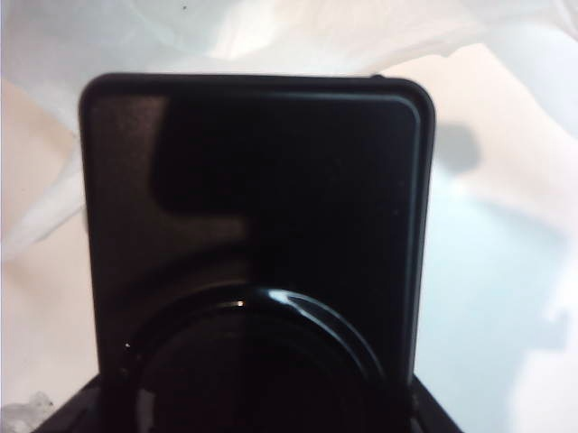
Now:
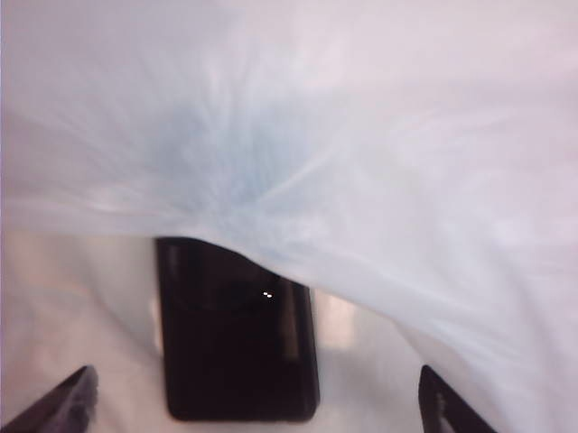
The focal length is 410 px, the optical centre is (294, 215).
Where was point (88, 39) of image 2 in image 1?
out of view
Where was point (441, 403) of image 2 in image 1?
on the gripper
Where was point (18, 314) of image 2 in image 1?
out of view
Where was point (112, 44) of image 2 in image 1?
out of view
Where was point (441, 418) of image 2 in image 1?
on the gripper
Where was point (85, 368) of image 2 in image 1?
on the gripper
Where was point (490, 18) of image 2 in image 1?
out of view
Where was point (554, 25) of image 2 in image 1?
out of view
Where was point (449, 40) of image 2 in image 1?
out of view
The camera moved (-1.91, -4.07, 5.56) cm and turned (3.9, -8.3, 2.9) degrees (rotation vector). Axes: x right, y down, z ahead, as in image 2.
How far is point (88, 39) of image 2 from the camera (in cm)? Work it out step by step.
In image 1: out of view, so can't triangulate
Depth ~ 23.4 cm
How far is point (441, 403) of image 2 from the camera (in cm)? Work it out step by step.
In image 1: it moves with the camera, so can't triangulate
Depth ~ 8.7 cm
